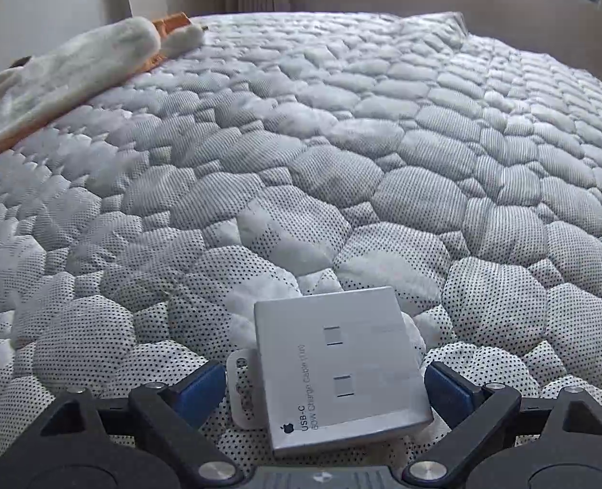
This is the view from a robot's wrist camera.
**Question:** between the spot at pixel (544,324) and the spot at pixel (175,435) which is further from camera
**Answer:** It would be the spot at pixel (544,324).

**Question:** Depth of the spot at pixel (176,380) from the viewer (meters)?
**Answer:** Looks like 0.159 m.

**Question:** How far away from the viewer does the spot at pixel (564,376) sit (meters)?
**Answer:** Its depth is about 0.141 m.

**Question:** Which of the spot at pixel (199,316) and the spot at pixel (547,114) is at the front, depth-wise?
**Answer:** I'd say the spot at pixel (199,316).

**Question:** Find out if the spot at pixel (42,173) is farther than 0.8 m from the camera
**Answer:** No

